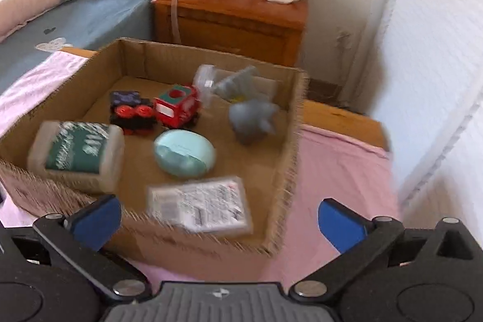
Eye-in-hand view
If the photo is flipped horizontally, on which side of the grey toy animal at (252, 119) would the black toy car at (130, 109) appear: left or right?
Answer: right
Once the image is turned upside down by a half-turn rotation, is the wooden nightstand at (231, 18) on the right or left of the black toy car at (130, 109)?
Answer: left
Were this image turned on its side counterclockwise, would the white packet at (202, 206) be shown below or above the green-labelled pack at (78, 154)?
Answer: above
When the green-labelled pack at (78, 154) is dragged toward the photo's centre, which side of it trails, right or left?
Answer: left
In a NumPy image array indexed as img[row, col] with row 0 at the top, is the row index of the white packet at (202, 206) smaller than that of the red toy train car at (176, 107)?
Answer: no
If the image is given a quarter turn counterclockwise, would the red toy train car at (176, 107) end up below or above the grey toy animal at (252, 119)?
Answer: below
